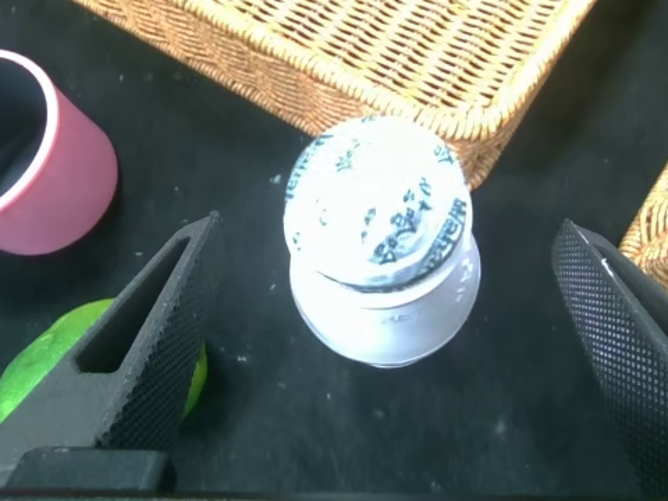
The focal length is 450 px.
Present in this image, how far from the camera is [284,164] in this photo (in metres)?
0.24

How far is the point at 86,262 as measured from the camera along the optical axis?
0.782 ft

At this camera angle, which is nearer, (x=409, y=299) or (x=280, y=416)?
(x=409, y=299)

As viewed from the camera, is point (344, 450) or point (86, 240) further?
point (86, 240)

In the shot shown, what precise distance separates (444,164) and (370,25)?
0.666 feet

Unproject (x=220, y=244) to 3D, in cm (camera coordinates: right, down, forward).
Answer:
(-3.0, -0.2, 12.3)

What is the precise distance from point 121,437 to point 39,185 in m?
0.16

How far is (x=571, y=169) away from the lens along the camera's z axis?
0.707 feet

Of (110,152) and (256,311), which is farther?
(110,152)

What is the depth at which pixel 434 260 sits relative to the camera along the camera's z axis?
0.234 feet

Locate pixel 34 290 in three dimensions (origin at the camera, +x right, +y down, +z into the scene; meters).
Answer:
(-0.154, 0.021, 0.238)

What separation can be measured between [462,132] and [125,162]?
0.604 ft

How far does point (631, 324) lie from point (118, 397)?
9.5 centimetres

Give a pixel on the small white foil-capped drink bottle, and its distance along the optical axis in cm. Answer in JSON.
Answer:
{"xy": [383, 244], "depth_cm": 7.1}

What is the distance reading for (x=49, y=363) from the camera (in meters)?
0.16

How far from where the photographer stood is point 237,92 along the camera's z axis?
0.832ft

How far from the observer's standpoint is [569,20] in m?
0.16

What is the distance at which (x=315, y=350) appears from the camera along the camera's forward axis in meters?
0.21
